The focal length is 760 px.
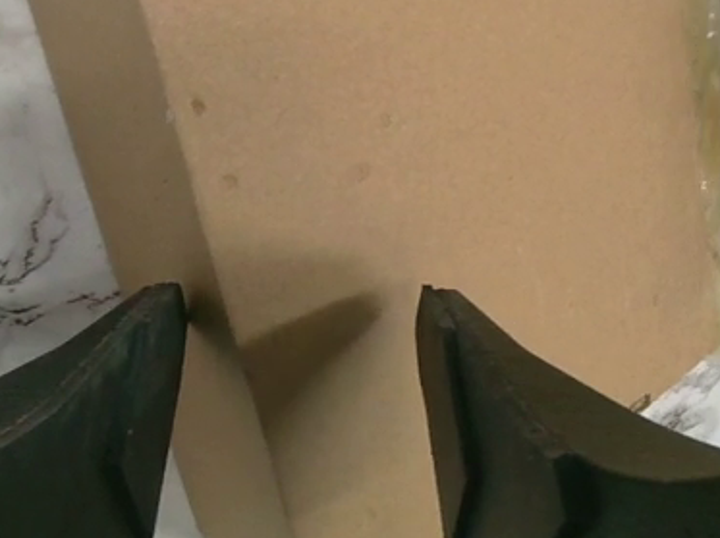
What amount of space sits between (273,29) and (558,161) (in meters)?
0.09

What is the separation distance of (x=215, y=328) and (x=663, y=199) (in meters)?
0.14

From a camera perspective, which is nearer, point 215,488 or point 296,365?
point 296,365

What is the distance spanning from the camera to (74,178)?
177mm

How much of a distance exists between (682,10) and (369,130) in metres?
0.12

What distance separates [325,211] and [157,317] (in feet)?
0.13

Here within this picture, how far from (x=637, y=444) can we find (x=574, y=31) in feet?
0.45

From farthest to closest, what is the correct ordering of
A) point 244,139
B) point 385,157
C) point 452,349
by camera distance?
1. point 385,157
2. point 244,139
3. point 452,349

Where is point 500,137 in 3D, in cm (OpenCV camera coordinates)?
(3.3, -3.1, 17.5)

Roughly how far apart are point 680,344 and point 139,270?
0.532 feet

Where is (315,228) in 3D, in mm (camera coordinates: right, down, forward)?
(-9, -8, 147)

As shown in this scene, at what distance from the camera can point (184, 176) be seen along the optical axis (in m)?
0.13

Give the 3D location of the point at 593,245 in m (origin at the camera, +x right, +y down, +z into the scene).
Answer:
(0.061, -0.006, 0.202)

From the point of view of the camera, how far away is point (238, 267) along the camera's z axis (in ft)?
0.45

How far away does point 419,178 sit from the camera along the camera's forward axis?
161 mm

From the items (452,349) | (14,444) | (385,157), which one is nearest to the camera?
(14,444)

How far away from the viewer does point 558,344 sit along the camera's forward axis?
0.20 metres

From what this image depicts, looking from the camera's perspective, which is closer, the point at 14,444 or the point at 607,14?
the point at 14,444

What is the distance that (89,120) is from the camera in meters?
0.16

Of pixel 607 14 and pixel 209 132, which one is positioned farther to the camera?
pixel 607 14

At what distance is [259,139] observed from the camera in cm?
13.7

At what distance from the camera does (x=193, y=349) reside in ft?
0.52

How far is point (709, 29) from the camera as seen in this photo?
22.3 centimetres
